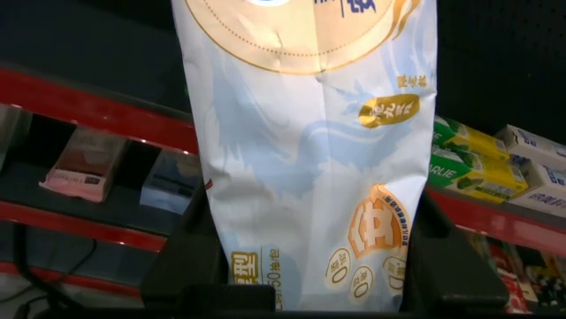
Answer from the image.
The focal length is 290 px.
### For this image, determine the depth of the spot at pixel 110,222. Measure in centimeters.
roughly 63.8 cm

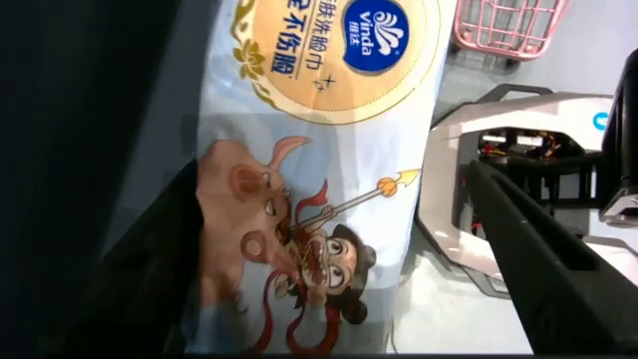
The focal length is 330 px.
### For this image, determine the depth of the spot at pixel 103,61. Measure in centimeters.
roughly 22.0 cm

